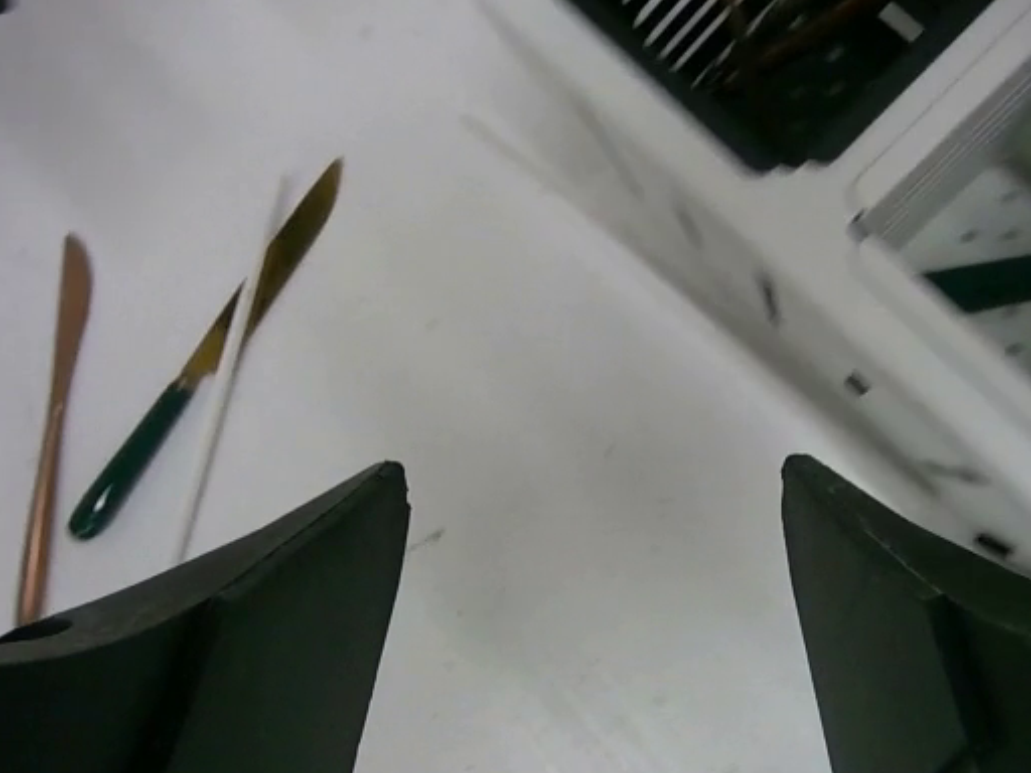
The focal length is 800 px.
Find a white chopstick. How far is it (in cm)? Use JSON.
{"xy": [222, 389], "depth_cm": 33.6}
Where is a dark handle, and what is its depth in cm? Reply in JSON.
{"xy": [123, 470], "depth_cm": 33.7}
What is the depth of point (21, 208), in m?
0.37
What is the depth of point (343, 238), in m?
0.33
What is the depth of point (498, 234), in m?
0.32
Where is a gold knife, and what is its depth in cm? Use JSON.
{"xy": [292, 238], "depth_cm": 33.6}
